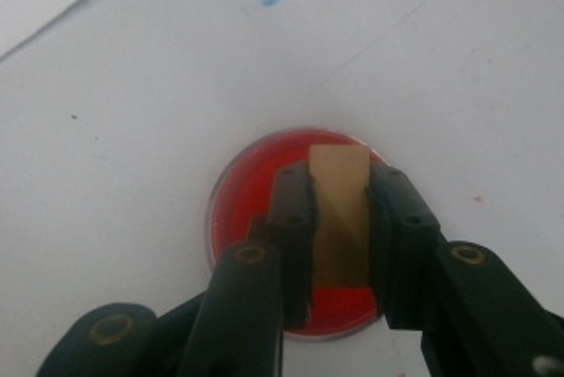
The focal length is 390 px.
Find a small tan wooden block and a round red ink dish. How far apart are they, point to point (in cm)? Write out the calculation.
Small tan wooden block: at (338, 161), depth ≈ 10.0 cm
Round red ink dish: at (343, 312), depth ≈ 13.6 cm
Gap across the image ≈ 5.1 cm
Depth gap = 13.6 − 10.0 = 3.6 cm
Distance = √(gap across the image² + depth gap²) = √(5.1² + 3.6²) = 6.2 cm
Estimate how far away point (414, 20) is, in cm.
18.3
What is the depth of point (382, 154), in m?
0.167
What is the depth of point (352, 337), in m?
0.149
